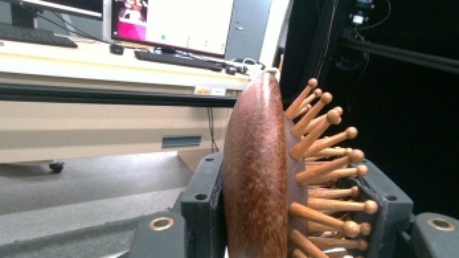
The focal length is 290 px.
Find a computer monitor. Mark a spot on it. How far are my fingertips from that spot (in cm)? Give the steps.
Where the fingertips would meet: pixel (278, 177), depth ≈ 11.4 cm
Computer monitor: pixel (183, 24), depth ≈ 150.8 cm
Forward = object depth - fingertip depth = 150.8 - 11.4 = 139.4 cm
Right of the fingertips ≈ -38.6 cm
Down from the fingertips ≈ -71.7 cm
Total distance = sqrt(forward^2 + right^2 + down^2) = sqrt(139.4^2 + (-38.6)^2 + (-71.7)^2) = 161.4 cm
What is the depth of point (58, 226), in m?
1.26
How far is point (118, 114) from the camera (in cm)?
124.1
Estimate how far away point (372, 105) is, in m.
1.31
